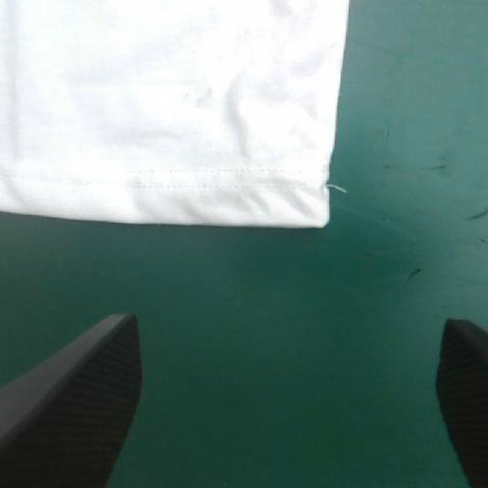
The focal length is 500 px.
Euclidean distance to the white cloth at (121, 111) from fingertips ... 119 mm
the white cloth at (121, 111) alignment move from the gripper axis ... left: 63 mm; up: 44 mm
